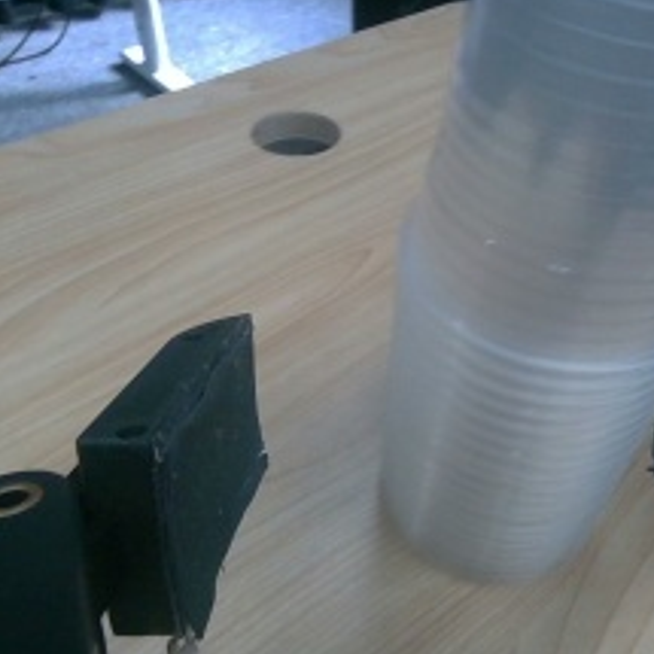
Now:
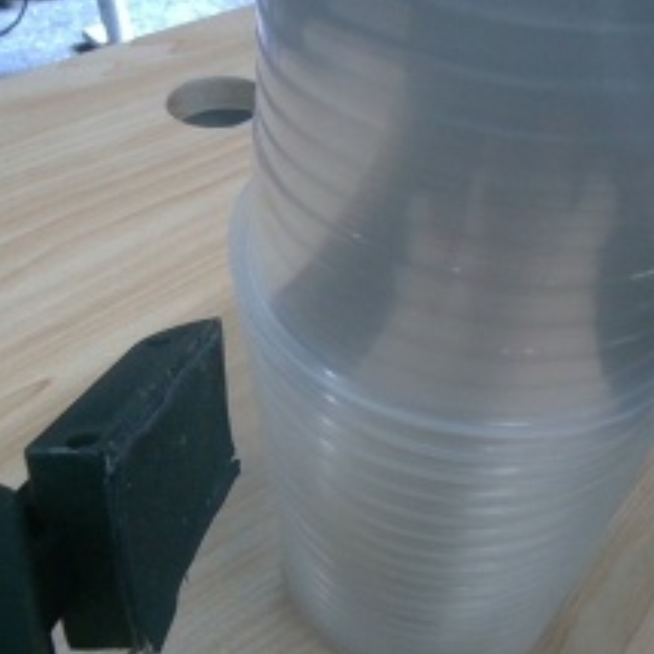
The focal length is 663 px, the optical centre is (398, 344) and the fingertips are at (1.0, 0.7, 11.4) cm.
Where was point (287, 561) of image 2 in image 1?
[385, 490]
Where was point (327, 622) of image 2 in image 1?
[420, 530]
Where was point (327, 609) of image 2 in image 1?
[423, 518]
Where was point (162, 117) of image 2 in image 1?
[249, 145]
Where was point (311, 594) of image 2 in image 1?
[407, 511]
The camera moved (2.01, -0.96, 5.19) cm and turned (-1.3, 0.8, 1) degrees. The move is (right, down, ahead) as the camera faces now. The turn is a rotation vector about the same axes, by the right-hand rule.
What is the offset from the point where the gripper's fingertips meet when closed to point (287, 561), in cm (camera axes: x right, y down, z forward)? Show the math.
Match in image 1: (385, 490)
Lens distortion: small
With the camera's turn undone = (385, 490) rotated by (1.3, -0.8, -1) degrees = (378, 475)
Parallax in x = 378 - 287 = 91 px
Pixels from centre = 378 - 398 = -20 px
Depth = (focal length · move right - pixels from centre · move ahead) / parallax = (663 · 2.01 - (-20) · 5.19) / 91 = (1332.63 - (-103.8)) / 91 = 1436.43 / 91 = 15.8 cm
Right of the camera = (x - centre x) · depth / focal length = (287 - 398) · 15.8 / 663 = -2.6 cm
Down from the camera = (y - centre y) · depth / focal length = (561 - 344) · 15.8 / 663 = 5.2 cm
From the fingertips = (right, down, depth) - fingertips = (-2.6, 5.2, 15.8) - (1.0, 0.7, 11.4) = (-3.6, 4.5, 4.4) cm
Between the fingers? no
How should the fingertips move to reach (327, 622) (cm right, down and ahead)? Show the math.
Match in image 1: (420, 530)
Lens distortion: small
With the camera's turn undone = (420, 530) rotated by (1.3, -0.8, -1) degrees = (414, 513)
Parallax in y = 513 - 622 = -109 px
Pixels from centre = 513 - 344 = 169 px
Depth = (focal length · move down - pixels from centre · move ahead) / parallax = (663 · (-0.96) - 169 · 5.19) / (-109) = (-636.48 - 877.11) / (-109) = -1513.59 / (-109) = 13.9 cm
Right of the camera = (x - centre x) · depth / focal length = (327 - 398) · 13.9 / 663 = -1.5 cm
Down from the camera = (y - centre y) · depth / focal length = (622 - 344) · 13.9 / 663 = 5.8 cm
From the fingertips = (right, down, depth) - fingertips = (-1.5, 5.8, 13.9) - (1.0, 0.7, 11.4) = (-2.5, 5.1, 2.5) cm
Between the fingers? no
